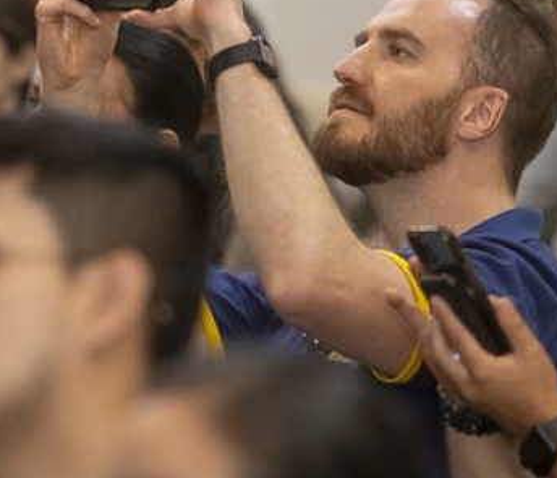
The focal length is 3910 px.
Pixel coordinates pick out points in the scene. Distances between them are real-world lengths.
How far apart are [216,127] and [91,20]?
2.91ft

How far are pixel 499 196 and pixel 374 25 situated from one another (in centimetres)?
26

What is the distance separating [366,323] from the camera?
394 cm

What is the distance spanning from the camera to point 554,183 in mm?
7333

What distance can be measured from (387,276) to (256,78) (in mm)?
245

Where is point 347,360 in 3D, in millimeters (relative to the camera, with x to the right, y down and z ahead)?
(78, 137, 4420)

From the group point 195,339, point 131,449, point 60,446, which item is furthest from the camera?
point 195,339

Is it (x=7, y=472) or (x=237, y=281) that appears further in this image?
(x=237, y=281)

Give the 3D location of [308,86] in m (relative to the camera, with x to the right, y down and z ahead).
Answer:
(0.08, -0.40, 10.21)

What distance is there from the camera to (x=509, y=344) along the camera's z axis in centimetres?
359

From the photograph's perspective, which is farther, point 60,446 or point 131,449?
point 60,446

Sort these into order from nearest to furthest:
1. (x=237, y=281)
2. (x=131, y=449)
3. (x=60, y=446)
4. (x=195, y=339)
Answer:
(x=131, y=449)
(x=60, y=446)
(x=195, y=339)
(x=237, y=281)

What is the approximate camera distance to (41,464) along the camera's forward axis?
2.92 m

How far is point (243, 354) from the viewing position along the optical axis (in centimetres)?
255

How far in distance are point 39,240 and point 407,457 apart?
499 mm

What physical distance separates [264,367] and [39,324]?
45 cm

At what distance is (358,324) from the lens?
3.93 metres

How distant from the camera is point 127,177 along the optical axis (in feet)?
9.99

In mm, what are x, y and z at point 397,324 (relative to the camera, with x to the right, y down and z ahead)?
(121, 87, 3971)

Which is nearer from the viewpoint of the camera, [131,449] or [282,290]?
[131,449]

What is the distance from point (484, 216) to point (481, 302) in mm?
827

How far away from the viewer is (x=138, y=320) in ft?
9.66

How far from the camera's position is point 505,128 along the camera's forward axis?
14.7 ft
